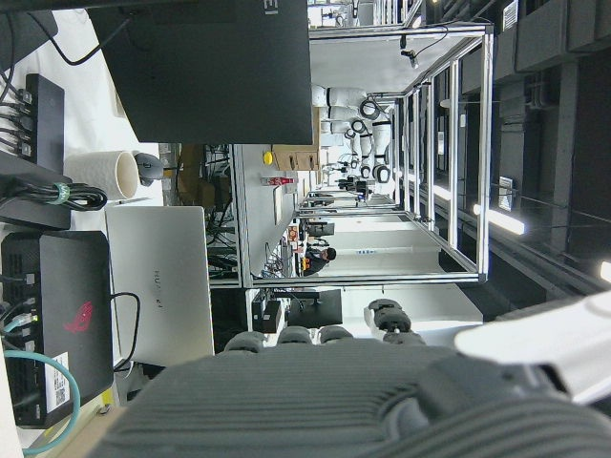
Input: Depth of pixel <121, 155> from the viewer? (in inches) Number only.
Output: 27.6
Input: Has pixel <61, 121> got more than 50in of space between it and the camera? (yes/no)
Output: No.
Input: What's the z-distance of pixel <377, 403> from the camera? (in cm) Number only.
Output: 8.6
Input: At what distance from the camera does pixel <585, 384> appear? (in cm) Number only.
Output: 10.9
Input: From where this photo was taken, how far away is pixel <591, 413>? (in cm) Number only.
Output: 7.3
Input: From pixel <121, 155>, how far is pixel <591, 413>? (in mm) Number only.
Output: 730
